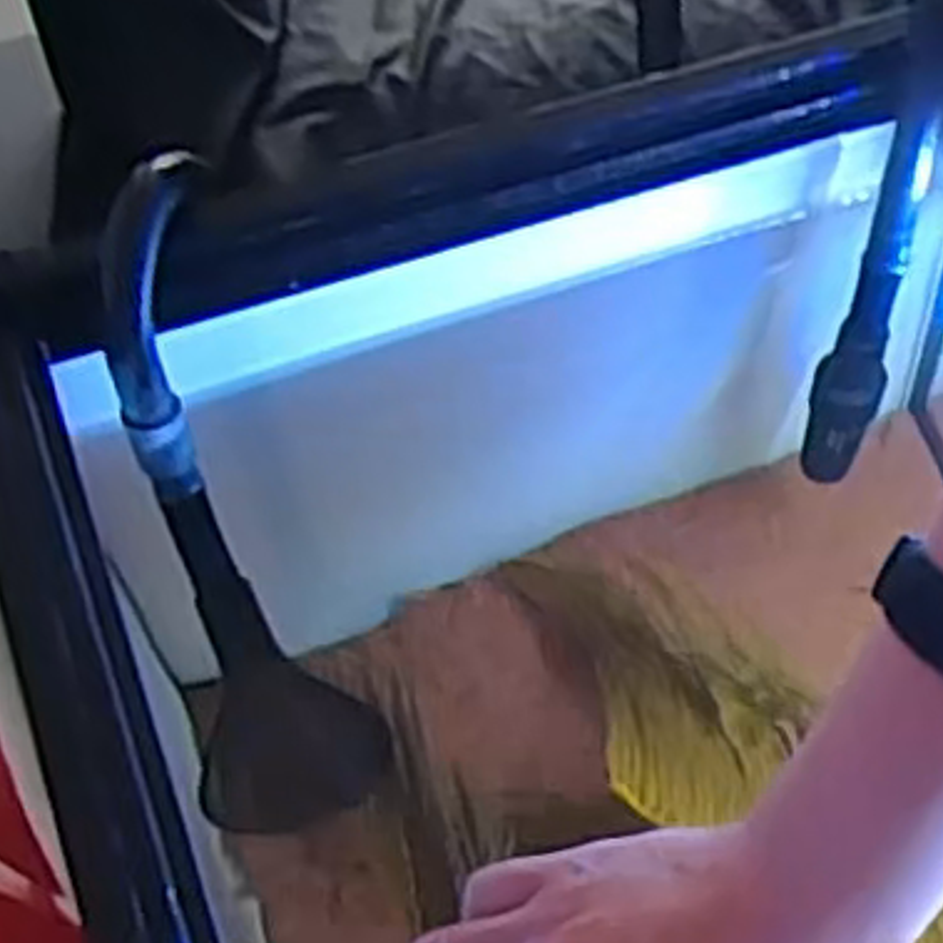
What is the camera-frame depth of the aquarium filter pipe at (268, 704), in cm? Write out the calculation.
Opposite edges: (165, 154), (307, 830)
Physical size parallel to the image plane ≈ 23.7 cm
Size in the image = sqrt((307 - 165)^2 + (830 - 154)^2) = 691 px
Focal length ≈ 1520 px
Depth = focal length * physical size / size in the image = 1520 * 23.7 / 691 = 52.1 cm
